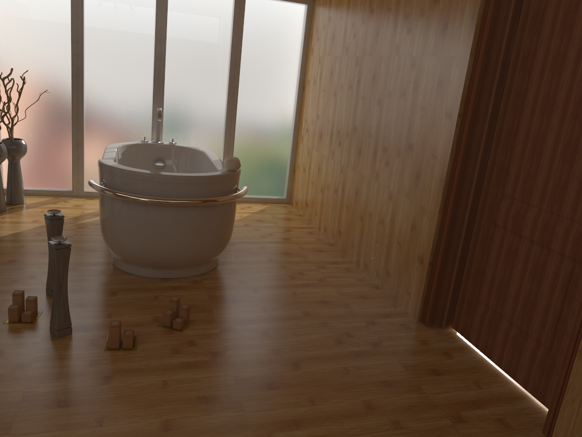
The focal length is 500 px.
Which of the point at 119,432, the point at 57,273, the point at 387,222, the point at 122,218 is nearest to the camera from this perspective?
the point at 119,432

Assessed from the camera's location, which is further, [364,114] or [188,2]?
[188,2]

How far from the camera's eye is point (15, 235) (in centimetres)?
356

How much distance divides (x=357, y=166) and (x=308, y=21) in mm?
1849

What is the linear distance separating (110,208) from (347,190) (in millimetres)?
1800

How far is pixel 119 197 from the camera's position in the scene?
2792 millimetres

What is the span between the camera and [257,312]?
9.32ft

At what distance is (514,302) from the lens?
2.43 meters

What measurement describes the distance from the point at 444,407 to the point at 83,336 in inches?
66.6

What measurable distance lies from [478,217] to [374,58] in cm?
147

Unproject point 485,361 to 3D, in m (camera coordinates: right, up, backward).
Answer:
(1.00, -0.74, -2.61)

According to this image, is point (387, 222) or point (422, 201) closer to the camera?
point (422, 201)

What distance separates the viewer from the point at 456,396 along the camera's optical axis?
227 centimetres

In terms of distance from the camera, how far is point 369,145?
3596 mm

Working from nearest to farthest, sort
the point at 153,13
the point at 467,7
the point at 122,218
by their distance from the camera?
1. the point at 467,7
2. the point at 122,218
3. the point at 153,13

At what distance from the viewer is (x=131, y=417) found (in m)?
1.90

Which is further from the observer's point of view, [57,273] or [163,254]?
[163,254]

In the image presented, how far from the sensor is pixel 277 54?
16.0ft

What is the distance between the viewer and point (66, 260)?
230cm

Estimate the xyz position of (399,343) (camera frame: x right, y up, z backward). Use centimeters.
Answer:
(58, -67, -268)

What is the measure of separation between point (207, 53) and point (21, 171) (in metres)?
1.99

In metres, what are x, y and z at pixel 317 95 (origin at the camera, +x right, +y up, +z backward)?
(0.25, 1.12, -4.60)

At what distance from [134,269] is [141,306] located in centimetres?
45
